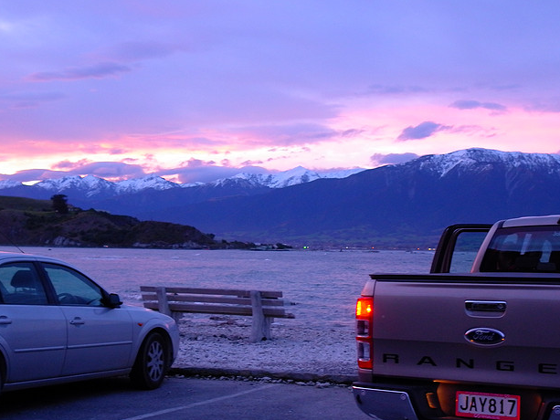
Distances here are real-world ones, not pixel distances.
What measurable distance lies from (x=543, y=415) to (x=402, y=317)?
1.02m

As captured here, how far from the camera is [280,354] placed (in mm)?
13154

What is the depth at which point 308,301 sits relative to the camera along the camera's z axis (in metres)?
35.6

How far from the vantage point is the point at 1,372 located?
758cm

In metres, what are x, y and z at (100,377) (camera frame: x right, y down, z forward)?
(-1.85, 1.73, 8.77)

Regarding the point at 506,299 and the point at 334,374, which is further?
the point at 334,374

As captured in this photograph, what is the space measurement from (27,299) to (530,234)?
4.61 metres

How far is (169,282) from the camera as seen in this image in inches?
2039

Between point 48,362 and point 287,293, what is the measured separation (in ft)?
115

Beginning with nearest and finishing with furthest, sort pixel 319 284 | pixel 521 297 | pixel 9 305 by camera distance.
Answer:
pixel 521 297
pixel 9 305
pixel 319 284

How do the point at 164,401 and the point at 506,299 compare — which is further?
the point at 164,401

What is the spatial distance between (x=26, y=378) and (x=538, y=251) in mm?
4658

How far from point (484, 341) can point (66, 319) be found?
467cm

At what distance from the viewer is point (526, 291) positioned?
4.92 metres

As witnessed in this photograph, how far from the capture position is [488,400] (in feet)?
16.4

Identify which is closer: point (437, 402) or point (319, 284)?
point (437, 402)

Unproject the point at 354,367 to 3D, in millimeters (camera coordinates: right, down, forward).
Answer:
(979, 2059, 11097)

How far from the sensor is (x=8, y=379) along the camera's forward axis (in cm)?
761

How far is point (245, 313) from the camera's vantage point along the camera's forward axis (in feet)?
48.6

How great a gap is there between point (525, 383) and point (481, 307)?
1.66 feet

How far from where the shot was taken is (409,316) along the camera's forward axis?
208 inches

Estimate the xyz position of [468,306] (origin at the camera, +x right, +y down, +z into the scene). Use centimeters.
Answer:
(113, 58, 509)

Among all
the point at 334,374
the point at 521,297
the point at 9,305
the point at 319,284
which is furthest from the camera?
the point at 319,284
